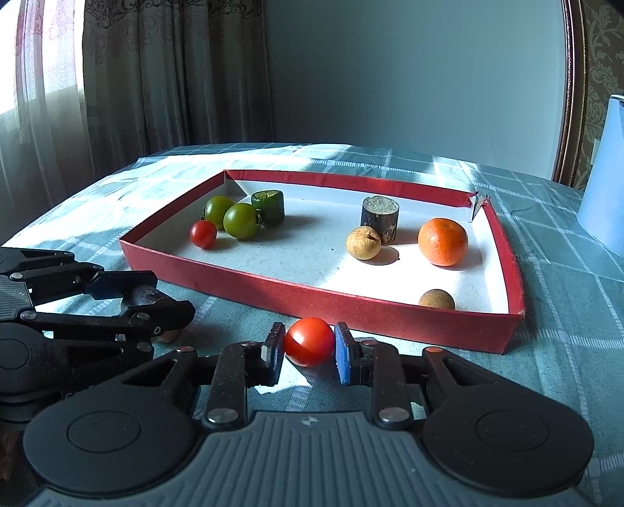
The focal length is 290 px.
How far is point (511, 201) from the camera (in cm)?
35.3
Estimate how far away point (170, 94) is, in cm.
79.9
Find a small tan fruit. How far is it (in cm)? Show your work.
Location: (362, 241)
Opposite edges: (351, 231), (375, 255)
Size in the image = √((375 − 351)² + (255 − 231)²) = 34 px
True size ≈ 2.7 cm
Depth = focal length × true size ÷ size in the image = 290 × 2.7 ÷ 34 = 23.0 cm
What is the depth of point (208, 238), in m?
0.256
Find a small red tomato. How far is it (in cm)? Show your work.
Location: (311, 340)
Opposite edges: (309, 317), (309, 366)
Size in the image = 366 − 317 = 49 px
True size ≈ 2.3 cm
Depth = focal length × true size ÷ size in the image = 290 × 2.3 ÷ 49 = 13.6 cm
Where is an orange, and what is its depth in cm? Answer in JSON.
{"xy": [443, 240], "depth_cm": 21.5}
